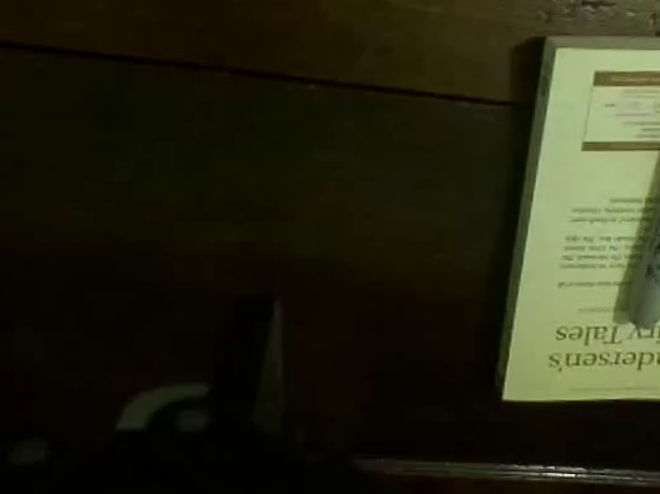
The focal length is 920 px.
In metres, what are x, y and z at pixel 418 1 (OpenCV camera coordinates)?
(0.041, -0.112, 0.414)

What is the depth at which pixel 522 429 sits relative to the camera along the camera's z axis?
53.7cm

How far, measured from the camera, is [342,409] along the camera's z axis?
0.52 meters

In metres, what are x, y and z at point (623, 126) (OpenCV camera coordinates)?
(0.139, -0.057, 0.431)

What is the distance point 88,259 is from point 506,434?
0.26m

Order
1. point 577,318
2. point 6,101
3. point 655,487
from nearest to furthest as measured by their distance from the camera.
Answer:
point 6,101 → point 577,318 → point 655,487

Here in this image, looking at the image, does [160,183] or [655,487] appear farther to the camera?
[655,487]

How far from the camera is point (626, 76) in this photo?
41.8 cm

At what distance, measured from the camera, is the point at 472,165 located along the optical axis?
455 mm

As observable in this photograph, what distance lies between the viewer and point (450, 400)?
52.2 cm

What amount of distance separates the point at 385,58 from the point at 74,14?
140mm

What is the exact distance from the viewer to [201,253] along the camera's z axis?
0.46 metres

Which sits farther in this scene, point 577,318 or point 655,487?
point 655,487

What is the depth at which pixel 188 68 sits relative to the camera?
417 millimetres

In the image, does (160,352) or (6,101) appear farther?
(160,352)

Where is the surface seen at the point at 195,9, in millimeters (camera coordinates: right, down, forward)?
(-59, -106, 406)

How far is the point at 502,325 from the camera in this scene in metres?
0.50

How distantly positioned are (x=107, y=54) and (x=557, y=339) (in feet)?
0.88

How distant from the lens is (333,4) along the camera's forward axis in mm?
411

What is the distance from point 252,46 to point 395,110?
0.07m

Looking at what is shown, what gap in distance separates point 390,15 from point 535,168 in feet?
0.34

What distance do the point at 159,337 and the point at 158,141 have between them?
0.355ft

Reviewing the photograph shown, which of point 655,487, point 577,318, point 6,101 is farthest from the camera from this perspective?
point 655,487
